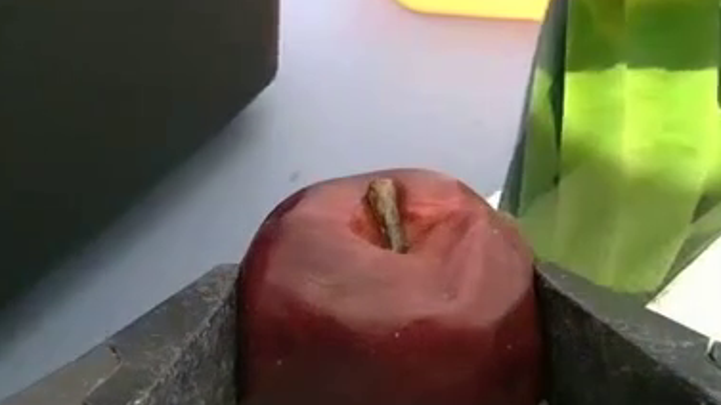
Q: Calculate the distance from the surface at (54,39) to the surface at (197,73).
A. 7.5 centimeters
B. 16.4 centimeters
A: A
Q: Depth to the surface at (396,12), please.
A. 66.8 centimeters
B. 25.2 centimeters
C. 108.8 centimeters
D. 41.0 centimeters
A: D
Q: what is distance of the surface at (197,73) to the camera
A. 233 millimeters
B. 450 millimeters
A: A
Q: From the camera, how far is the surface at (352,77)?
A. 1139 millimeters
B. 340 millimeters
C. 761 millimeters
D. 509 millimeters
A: B
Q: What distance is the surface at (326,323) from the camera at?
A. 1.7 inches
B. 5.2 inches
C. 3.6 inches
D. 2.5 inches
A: C
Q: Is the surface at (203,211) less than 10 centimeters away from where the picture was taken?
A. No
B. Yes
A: A
